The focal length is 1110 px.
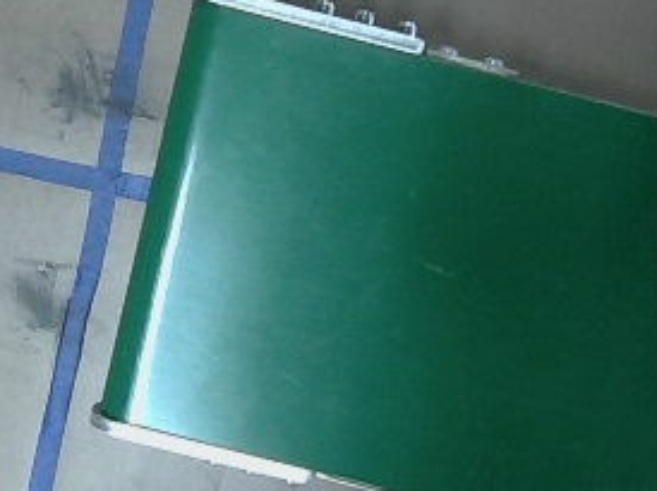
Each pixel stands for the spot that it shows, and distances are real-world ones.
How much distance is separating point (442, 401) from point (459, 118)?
9.8 centimetres

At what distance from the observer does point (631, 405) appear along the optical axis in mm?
385

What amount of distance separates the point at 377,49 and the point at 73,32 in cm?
14.0

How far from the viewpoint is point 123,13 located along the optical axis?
17.56 inches

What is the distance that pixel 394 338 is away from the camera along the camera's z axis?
1.267 ft

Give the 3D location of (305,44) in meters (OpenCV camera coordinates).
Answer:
(-0.008, -0.068, 0.377)

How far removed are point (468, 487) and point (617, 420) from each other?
57 mm

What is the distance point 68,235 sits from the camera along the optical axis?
457 mm

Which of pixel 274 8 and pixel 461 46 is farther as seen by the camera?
pixel 461 46

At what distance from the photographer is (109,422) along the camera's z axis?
39.3 centimetres

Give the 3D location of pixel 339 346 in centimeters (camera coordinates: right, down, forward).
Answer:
(0.4, 3.5, 38.7)

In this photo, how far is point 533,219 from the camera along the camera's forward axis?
0.380m

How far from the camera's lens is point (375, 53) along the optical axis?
376 millimetres

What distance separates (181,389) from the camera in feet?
1.280

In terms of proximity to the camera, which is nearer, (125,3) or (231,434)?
(231,434)

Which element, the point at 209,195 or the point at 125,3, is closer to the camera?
the point at 209,195

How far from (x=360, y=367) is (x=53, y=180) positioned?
0.157m

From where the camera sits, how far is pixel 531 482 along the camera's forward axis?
38.9cm

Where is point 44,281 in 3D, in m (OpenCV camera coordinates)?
(-0.118, 0.015, 0.460)

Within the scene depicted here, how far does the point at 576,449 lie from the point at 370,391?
0.075m

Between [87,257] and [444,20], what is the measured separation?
17.4 cm
